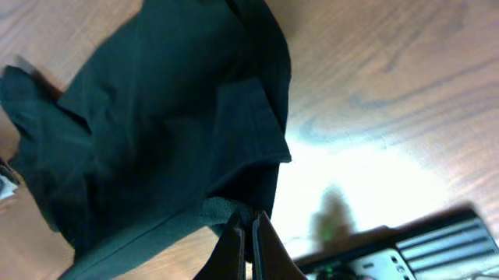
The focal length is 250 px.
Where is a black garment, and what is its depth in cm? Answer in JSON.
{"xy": [154, 151], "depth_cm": 41.7}
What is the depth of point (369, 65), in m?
0.299
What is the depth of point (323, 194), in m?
0.367
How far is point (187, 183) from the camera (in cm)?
40.7
